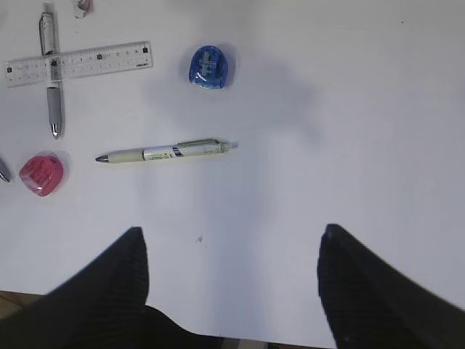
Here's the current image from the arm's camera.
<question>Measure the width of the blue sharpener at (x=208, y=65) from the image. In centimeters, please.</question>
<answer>roughly 4 centimeters</answer>
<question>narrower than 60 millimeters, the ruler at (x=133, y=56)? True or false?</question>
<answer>true</answer>
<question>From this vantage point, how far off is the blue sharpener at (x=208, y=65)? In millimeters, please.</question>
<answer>roughly 354 millimeters</answer>
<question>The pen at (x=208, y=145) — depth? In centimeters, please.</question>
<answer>roughly 36 centimeters</answer>
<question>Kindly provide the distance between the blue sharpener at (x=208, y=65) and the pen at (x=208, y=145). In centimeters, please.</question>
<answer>roughly 8 centimeters</answer>
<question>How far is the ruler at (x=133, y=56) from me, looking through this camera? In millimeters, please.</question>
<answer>roughly 385 millimeters</answer>
